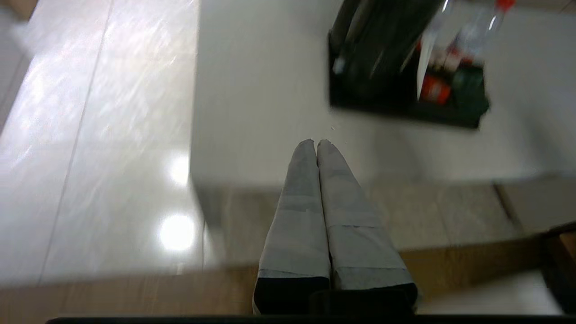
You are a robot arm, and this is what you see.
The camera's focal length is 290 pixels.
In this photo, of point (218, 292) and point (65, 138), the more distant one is point (65, 138).
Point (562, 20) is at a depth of 36.4 inches.
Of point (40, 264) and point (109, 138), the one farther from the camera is point (109, 138).
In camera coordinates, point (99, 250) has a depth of 44.8 inches.
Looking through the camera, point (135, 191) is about 49.9 inches away.
